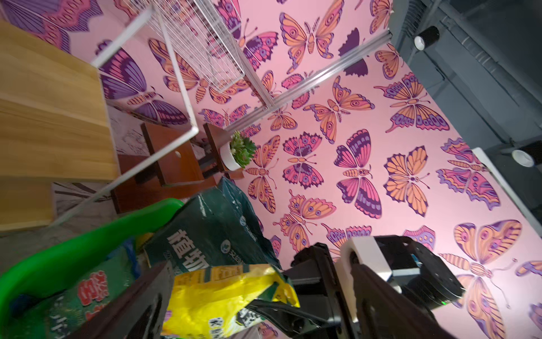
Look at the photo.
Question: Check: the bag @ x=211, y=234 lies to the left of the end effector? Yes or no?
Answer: Yes.

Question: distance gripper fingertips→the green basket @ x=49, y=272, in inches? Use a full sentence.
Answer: From the end effector fingertips to the green basket @ x=49, y=272 it is 15.7in.

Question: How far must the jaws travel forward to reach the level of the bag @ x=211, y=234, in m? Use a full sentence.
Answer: Counting only the direction the gripper points, the bag @ x=211, y=234 is ahead of the jaw tips by 0.150m.

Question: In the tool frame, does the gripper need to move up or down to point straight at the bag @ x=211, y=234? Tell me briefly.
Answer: Go down.

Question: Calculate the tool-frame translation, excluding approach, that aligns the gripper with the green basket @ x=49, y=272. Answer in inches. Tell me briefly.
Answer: It's 13.0in left and 7.2in down in the gripper's frame.

